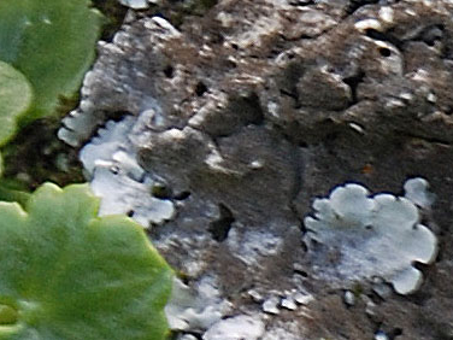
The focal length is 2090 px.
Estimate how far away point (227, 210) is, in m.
0.270
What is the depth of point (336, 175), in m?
0.269
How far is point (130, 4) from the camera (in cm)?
27.9
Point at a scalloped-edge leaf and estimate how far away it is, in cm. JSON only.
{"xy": [64, 295], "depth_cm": 26.1}
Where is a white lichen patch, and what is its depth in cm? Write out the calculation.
Pixel: (369, 239)
Opposite edges: (304, 218), (433, 258)
Span in the image = √((433 − 304)² + (258 − 218)²) = 135 px
True span ≈ 1.7 cm
Distance from the camera = focal length × true span / span in the image = 2090 × 1.7 / 135 = 26.3 cm
